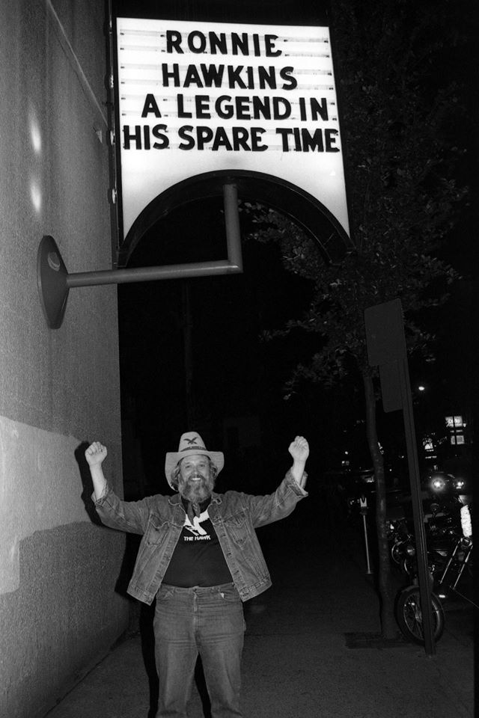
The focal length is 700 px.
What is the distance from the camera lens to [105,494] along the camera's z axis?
12.1ft

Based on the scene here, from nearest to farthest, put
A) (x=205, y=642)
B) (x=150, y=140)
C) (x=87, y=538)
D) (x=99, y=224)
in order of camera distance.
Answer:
(x=205, y=642) → (x=150, y=140) → (x=87, y=538) → (x=99, y=224)

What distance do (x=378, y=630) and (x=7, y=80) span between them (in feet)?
19.8

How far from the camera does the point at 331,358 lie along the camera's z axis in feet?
26.2

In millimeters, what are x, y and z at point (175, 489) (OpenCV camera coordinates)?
(-366, 748, 4004)

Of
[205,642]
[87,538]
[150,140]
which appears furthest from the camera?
[87,538]

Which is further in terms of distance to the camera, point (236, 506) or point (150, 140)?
point (150, 140)

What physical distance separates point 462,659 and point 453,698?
101 cm

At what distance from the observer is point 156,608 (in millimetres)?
3742

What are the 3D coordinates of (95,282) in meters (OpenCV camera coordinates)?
(-0.96, -0.51, 4.66)

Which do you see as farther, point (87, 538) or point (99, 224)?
point (99, 224)

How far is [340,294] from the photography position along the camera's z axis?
24.6ft

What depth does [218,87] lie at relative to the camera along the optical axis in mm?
5102

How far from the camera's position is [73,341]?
5.93m

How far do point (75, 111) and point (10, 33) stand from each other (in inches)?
67.9

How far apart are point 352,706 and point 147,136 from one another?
4.30 meters

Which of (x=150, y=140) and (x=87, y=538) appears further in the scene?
(x=87, y=538)

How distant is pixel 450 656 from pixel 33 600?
3.69 m

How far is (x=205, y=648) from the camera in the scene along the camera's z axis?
3.62 metres

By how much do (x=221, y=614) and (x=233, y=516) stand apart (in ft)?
1.65

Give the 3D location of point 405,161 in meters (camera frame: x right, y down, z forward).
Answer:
(1.79, -2.13, 7.56)

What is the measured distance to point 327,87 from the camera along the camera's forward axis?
526cm

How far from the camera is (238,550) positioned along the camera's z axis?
3709 millimetres
